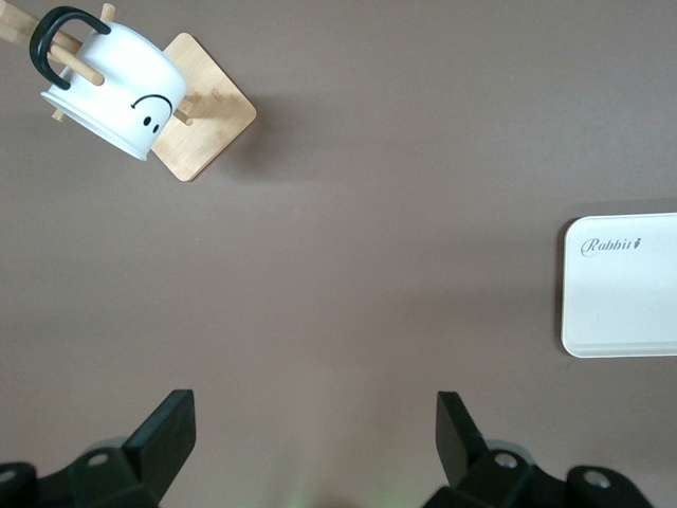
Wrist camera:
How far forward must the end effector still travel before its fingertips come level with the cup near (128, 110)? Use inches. Along the tool axis, the cup near (128, 110) sits beyond the tool tip by 7.9 inches.
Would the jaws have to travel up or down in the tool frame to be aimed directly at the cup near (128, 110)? For pointing at the cup near (128, 110), the required vertical shift in the gripper's frame is up.
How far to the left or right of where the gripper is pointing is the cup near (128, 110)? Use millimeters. Centering the tool tip on the cup near (128, 110) calls for a sideways translation of 174 millimeters left.
